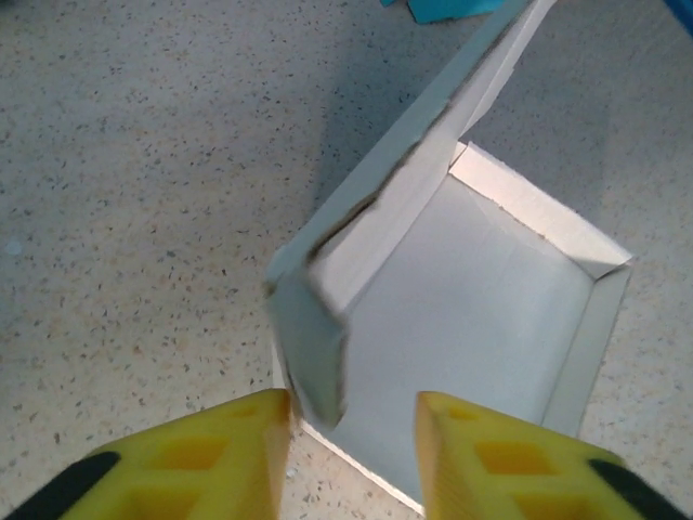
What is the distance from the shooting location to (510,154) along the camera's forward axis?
1.047ft

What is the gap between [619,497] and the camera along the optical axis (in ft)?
0.178

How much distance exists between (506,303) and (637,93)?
28.2 centimetres

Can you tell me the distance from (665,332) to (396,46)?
0.289 meters

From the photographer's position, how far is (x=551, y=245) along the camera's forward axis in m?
0.296

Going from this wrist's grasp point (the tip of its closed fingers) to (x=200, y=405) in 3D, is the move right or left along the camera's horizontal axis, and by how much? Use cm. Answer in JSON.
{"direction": "left", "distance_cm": 7.1}

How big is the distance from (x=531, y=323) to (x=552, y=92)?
0.706 ft

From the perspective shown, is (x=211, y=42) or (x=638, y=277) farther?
(x=638, y=277)

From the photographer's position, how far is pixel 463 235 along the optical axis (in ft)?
0.917

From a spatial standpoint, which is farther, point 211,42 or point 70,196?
point 211,42

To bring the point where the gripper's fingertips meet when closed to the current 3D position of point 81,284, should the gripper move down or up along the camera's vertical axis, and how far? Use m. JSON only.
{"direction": "up", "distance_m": 0.022}

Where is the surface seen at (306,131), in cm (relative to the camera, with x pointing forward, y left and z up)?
(27.7, 2.6, 8.4)

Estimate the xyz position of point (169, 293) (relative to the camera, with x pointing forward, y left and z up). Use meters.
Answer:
(0.217, 0.091, -0.017)

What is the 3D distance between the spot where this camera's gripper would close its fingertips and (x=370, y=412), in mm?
137

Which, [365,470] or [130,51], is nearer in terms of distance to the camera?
[365,470]

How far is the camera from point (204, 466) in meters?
0.069

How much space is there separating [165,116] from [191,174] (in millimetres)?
43

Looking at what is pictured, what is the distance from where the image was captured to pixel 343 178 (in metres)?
0.271

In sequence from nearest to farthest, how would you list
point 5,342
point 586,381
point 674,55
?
point 5,342, point 586,381, point 674,55

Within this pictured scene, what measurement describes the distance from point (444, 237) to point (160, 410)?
0.623 ft

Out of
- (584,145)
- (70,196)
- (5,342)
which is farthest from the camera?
(584,145)

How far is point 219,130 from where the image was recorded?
26.0cm

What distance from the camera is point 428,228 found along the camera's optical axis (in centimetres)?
27.4

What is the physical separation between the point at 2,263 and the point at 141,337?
75 millimetres

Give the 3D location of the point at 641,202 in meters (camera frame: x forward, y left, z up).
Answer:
(0.338, -0.239, 0.047)

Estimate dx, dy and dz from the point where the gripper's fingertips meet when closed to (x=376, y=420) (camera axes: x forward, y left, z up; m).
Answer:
(0.127, -0.014, -0.050)

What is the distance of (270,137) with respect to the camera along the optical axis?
0.879ft
